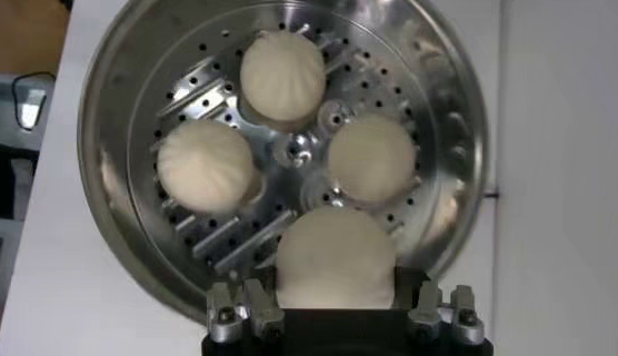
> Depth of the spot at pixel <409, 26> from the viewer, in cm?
31.2 cm
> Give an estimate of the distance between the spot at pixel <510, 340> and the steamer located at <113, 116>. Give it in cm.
50.5 cm
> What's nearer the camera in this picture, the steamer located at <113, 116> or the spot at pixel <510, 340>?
the steamer located at <113, 116>
